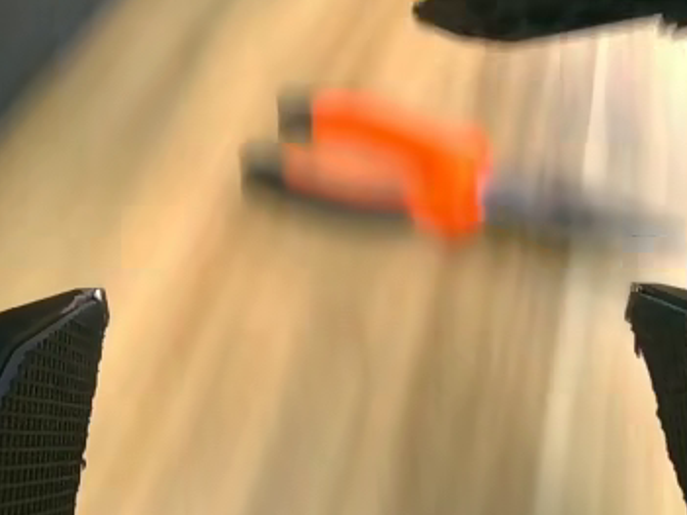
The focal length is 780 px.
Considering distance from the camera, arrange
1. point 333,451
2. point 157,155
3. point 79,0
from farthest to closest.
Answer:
point 79,0, point 157,155, point 333,451

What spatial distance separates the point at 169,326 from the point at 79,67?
0.15 meters

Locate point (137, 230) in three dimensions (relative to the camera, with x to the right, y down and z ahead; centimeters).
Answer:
(-7.6, -1.0, 28.2)

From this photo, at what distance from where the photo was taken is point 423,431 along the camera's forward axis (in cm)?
24.3

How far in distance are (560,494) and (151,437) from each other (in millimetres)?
123

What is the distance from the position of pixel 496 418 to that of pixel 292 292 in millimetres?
78

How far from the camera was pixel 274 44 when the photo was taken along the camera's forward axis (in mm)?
353

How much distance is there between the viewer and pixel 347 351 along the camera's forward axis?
25.6cm

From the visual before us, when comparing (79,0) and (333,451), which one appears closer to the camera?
(333,451)

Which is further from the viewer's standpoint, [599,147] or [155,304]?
[599,147]

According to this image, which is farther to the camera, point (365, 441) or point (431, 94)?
point (431, 94)

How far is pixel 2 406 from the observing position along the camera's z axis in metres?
0.07

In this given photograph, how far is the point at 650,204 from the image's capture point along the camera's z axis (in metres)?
0.29

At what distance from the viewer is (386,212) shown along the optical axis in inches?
11.35

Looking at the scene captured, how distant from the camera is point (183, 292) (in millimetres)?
264

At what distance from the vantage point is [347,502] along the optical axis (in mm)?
229

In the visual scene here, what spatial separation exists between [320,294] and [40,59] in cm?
18.6

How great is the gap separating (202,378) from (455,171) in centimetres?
11.9

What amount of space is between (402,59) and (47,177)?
0.16m

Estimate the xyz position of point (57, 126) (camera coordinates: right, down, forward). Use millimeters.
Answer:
(-120, -55, 319)

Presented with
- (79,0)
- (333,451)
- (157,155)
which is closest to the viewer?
(333,451)

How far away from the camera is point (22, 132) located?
315 mm

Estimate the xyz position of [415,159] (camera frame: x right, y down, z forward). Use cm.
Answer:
(2.7, -3.8, 29.9)
